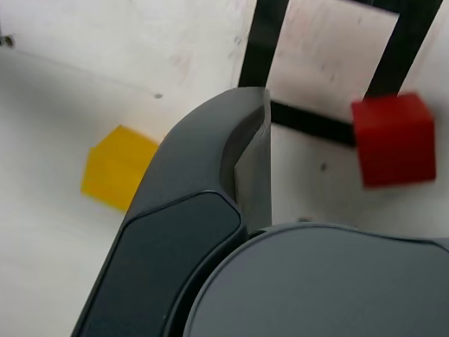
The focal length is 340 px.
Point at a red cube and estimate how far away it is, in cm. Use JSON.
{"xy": [394, 125], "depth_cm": 17.2}
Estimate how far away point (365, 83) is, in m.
0.208
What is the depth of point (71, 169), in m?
0.286
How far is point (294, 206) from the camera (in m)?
0.263
